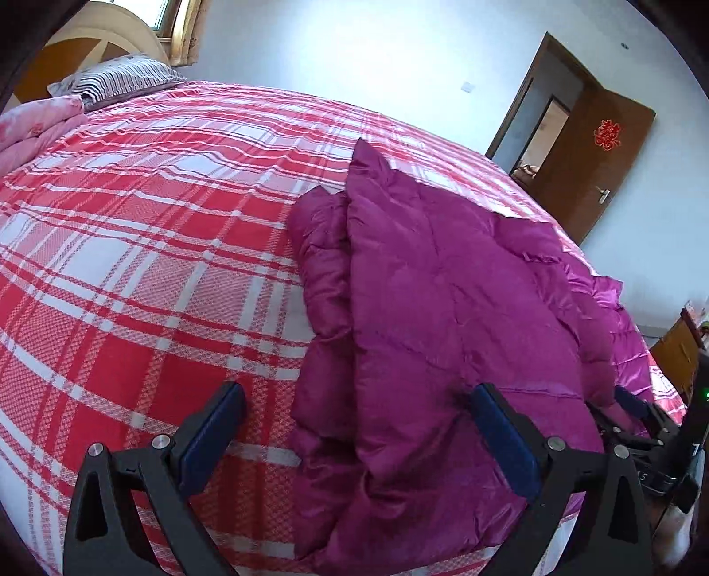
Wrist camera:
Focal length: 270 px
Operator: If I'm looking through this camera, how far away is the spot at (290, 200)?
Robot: ~22.1 centimetres
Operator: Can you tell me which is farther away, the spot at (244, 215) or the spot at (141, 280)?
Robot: The spot at (244, 215)
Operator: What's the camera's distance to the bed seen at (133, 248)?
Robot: ~12.9 centimetres
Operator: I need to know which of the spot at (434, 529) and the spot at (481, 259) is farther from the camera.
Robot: The spot at (481, 259)
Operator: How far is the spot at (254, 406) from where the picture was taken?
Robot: ~10.4 centimetres
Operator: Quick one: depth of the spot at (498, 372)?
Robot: ~13.1 centimetres
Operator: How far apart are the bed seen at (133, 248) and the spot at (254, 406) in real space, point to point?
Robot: ~13.0 centimetres
